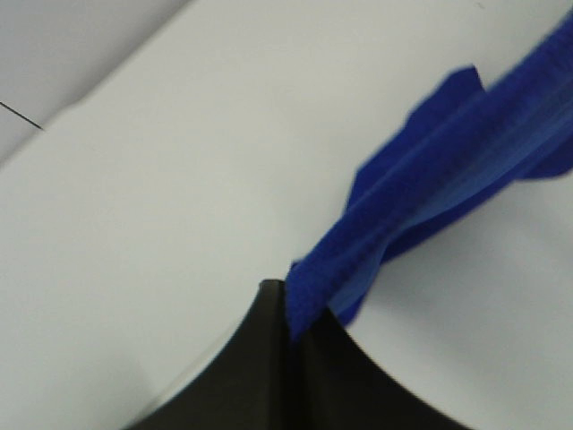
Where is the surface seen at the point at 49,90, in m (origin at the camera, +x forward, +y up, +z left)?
(0.792, 0.187, 0.417)

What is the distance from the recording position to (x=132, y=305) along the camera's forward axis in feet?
1.91

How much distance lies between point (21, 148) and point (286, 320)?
36.24 inches

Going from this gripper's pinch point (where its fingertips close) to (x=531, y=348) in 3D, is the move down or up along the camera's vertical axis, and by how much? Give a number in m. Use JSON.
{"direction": "down", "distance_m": 0.096}

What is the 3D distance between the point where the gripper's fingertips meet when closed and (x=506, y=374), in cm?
33.6

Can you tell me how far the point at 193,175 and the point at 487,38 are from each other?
423 millimetres

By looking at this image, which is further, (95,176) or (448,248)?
(95,176)

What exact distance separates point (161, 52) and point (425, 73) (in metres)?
0.50

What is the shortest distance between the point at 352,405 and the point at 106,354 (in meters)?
0.58

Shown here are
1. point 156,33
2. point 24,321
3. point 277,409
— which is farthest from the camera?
point 156,33

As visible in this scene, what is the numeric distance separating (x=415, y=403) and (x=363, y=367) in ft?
0.04

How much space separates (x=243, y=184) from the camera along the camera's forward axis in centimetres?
59.7

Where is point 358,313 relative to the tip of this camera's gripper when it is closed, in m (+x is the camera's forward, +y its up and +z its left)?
(0.329, -0.089, -0.075)

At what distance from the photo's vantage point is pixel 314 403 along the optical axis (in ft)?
0.22

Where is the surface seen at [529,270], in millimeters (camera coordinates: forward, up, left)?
(402, -67, -220)

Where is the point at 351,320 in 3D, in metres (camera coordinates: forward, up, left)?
(0.448, -0.126, -0.067)

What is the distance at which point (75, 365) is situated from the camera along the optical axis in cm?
57.6

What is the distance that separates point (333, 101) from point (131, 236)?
0.34 m

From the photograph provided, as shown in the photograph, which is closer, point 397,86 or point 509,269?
point 509,269

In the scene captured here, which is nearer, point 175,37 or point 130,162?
point 130,162

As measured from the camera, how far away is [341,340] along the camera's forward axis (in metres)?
0.09

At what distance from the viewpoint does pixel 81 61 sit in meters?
0.79

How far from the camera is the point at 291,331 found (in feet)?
0.33

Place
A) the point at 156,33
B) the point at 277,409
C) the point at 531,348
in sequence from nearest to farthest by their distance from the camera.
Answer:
1. the point at 277,409
2. the point at 531,348
3. the point at 156,33

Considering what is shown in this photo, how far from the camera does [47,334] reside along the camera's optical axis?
62.1cm

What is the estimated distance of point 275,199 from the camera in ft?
1.84

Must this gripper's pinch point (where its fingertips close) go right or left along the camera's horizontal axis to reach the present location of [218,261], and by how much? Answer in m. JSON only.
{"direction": "left", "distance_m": 0.084}
